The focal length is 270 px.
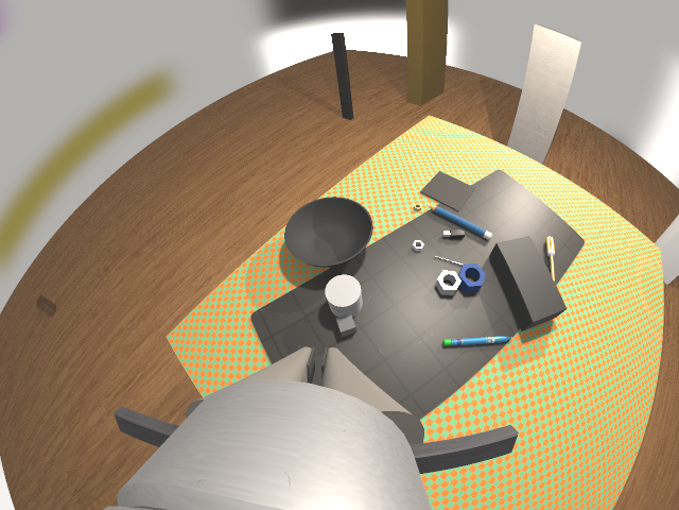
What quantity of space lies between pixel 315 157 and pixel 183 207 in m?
1.258

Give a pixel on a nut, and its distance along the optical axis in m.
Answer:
(450,277), 0.378 m

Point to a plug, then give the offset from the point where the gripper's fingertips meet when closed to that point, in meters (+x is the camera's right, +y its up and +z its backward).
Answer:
[454,234], offset (0.204, 0.091, -0.282)

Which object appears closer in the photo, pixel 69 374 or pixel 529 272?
pixel 529 272

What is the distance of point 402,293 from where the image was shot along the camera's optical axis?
0.383 metres

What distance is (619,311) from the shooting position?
292 millimetres

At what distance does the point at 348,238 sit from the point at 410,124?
239.2 cm

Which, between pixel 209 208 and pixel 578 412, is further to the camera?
pixel 209 208

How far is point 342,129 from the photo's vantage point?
2426mm

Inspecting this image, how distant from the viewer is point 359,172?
0.556m

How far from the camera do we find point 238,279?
43.5 cm

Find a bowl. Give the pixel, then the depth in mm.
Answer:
(329, 232), 461 mm

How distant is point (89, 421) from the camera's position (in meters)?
1.015

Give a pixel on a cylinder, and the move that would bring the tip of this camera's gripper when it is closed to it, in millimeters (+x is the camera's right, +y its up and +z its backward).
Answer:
[344,295], offset (17, 3, -209)

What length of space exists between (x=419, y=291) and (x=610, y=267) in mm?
437

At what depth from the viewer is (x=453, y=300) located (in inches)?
14.40

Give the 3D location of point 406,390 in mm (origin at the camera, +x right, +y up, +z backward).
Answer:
(86, -173, -304)

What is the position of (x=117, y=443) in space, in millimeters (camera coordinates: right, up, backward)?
(-1398, -1184, -953)

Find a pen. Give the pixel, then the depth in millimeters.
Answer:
[475, 340], 318 millimeters

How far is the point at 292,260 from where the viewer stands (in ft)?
1.456

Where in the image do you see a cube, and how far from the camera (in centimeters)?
(346,324), 34.5 centimeters

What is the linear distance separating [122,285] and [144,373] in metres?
0.847
